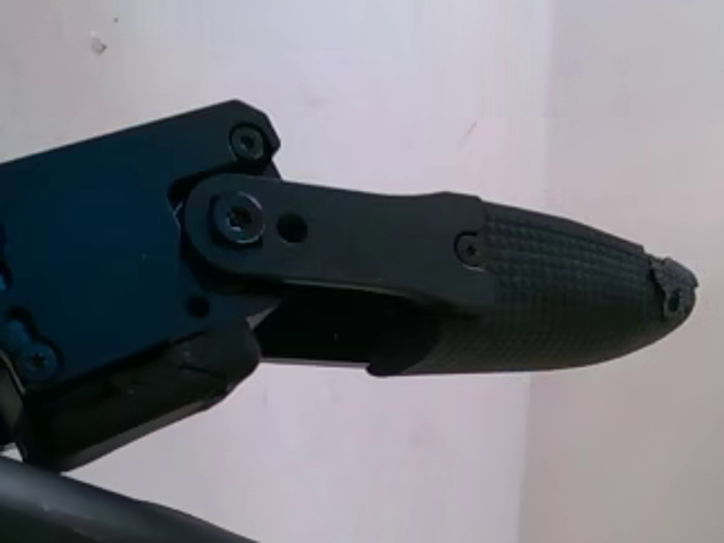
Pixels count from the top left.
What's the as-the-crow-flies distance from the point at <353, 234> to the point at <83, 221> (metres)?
0.027

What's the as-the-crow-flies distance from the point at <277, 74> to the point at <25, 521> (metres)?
0.276

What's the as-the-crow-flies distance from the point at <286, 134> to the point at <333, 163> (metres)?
0.035

